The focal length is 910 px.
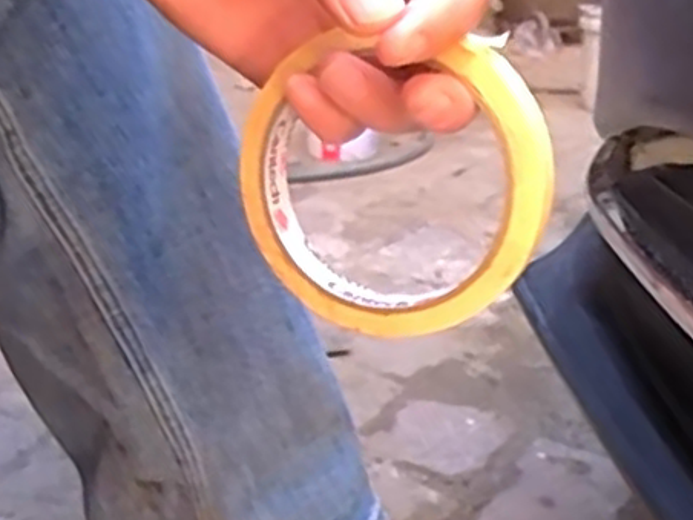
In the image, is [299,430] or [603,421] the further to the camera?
[299,430]

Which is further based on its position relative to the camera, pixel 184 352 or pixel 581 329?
pixel 581 329

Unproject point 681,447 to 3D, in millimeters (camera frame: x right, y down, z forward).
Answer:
(147, 83, 418)

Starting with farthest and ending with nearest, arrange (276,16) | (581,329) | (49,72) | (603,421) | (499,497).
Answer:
(499,497) > (581,329) > (603,421) > (49,72) > (276,16)

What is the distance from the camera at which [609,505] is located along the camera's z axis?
0.831 meters

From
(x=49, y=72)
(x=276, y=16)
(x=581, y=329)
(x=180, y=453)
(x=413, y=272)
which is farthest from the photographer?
(x=413, y=272)

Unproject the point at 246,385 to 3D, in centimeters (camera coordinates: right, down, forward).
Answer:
(-5.4, 6.8, 48.6)

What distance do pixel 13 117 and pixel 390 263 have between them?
99.3cm

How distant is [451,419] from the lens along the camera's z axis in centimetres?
95.4

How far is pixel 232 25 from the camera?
29.0 cm

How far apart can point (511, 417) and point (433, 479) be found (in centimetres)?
16.0

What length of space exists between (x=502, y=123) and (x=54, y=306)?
28.2 centimetres

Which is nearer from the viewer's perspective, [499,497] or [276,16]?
[276,16]

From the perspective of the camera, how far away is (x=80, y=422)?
489mm

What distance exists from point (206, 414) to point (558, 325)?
21.9cm

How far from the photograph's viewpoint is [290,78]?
273mm

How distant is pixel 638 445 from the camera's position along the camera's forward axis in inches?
16.74

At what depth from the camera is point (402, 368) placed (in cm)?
105.4

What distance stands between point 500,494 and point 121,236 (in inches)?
19.98

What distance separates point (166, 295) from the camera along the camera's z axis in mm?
477

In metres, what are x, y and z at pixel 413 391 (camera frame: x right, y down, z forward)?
(0.072, 0.145, 1.006)

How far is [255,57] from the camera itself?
295 mm

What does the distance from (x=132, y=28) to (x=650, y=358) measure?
1.026 feet
